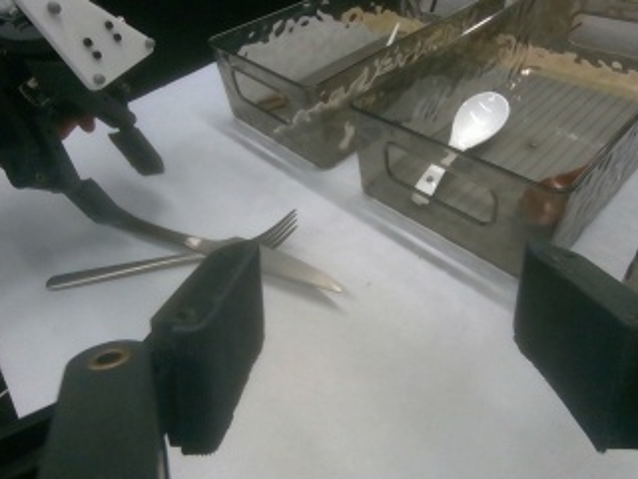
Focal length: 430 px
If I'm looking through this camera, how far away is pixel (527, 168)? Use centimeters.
Roughly 32.7 centimeters from the viewpoint.

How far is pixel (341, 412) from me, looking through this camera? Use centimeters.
22.5 centimeters, roughly.

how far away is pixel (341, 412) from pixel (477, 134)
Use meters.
About 0.242 meters apart.

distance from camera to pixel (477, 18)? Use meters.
0.398 meters.

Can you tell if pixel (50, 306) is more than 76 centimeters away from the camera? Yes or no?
no

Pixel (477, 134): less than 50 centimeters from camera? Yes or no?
yes

